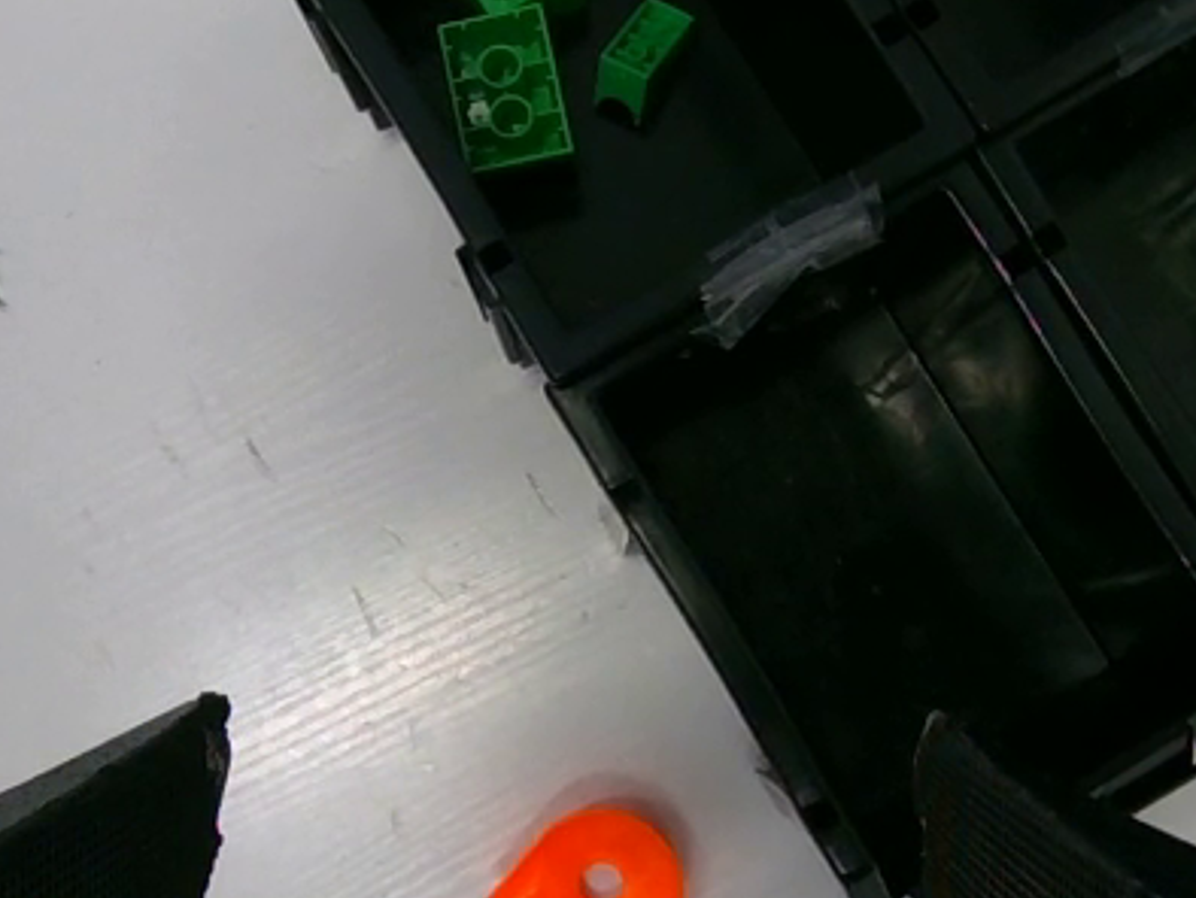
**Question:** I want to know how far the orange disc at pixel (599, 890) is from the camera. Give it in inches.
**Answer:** approximately 14 in

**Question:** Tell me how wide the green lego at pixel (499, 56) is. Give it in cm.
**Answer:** approximately 3 cm

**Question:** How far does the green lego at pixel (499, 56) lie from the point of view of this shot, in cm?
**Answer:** approximately 35 cm

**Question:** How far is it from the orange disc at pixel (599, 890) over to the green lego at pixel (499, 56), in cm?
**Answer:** approximately 25 cm

